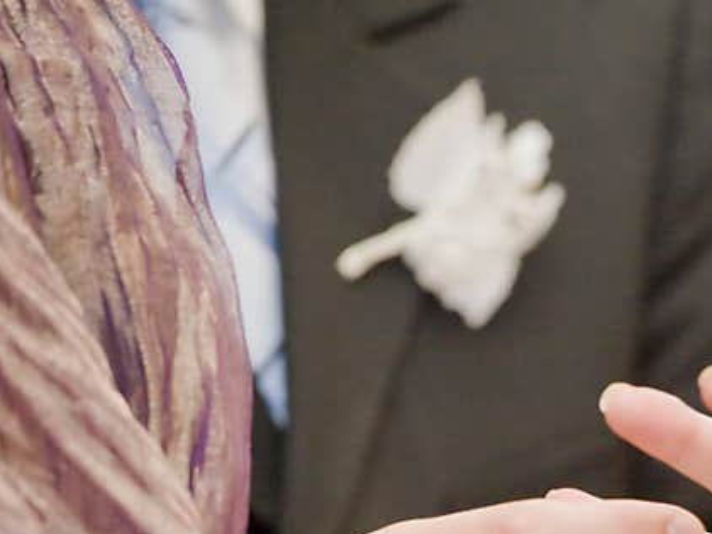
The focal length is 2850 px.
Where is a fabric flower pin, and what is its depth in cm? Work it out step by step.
Location: (465, 205)
Opposite edges: (433, 294), (499, 114)
Size in pixels = √((499 − 433)² + (294 − 114)²) = 192 px
True size ≈ 7.1 cm
Depth = focal length × true size ÷ size in pixels = 2850 × 7.1 ÷ 192 = 105.4 cm
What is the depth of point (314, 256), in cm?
98.6
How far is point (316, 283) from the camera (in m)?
0.99
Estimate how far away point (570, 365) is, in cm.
108.4
